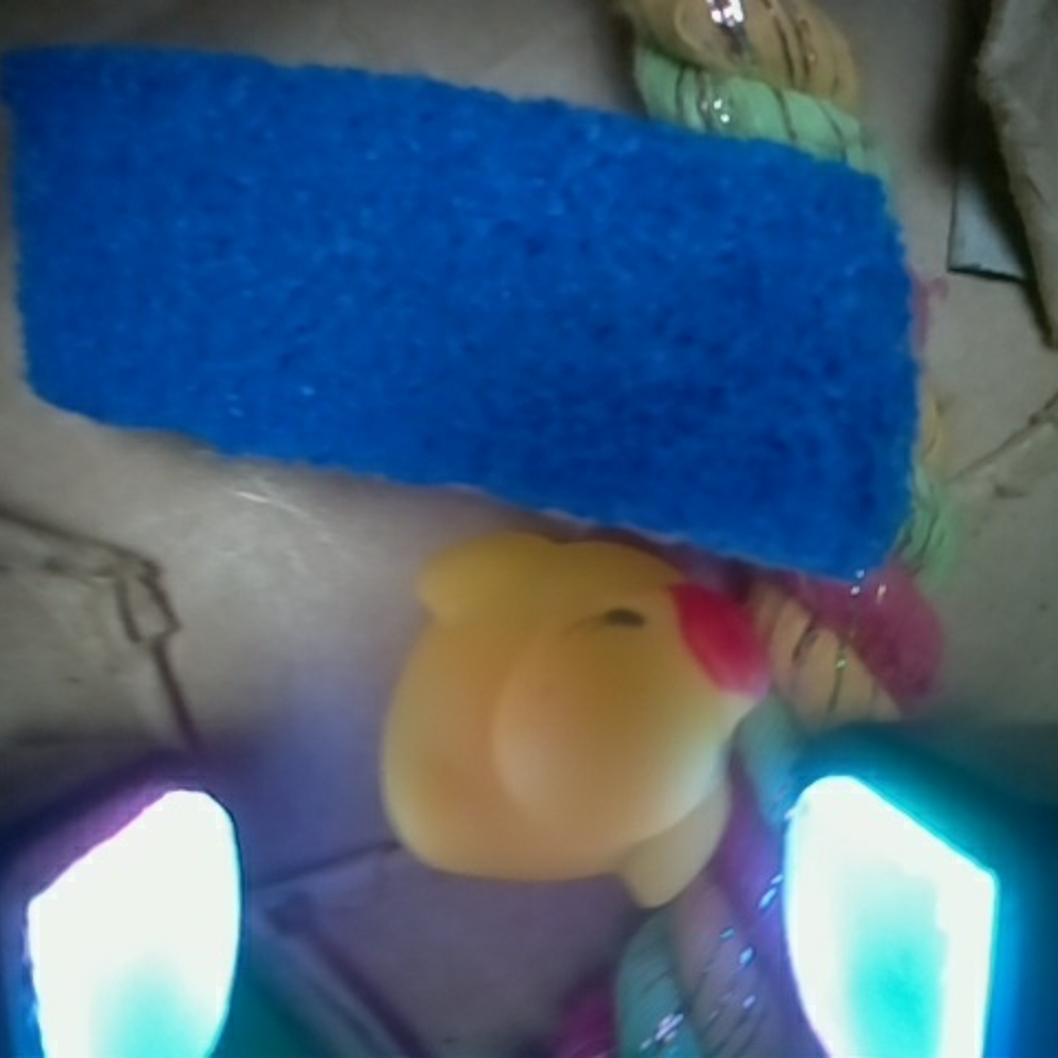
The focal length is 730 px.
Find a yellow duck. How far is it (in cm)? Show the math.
Position in the image: (576, 688)
Edge pixels: (537, 877), (613, 544)
Apparent size = sqrt((613 - 537)**2 + (877 - 544)**2) = 342 px
Physical size ~ 3.3 cm
Distance = focal length * physical size / apparent size = 730 * 3.3 / 342 = 7.0 cm
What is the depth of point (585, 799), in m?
0.07
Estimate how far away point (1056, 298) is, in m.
0.07
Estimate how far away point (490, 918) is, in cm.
7.6
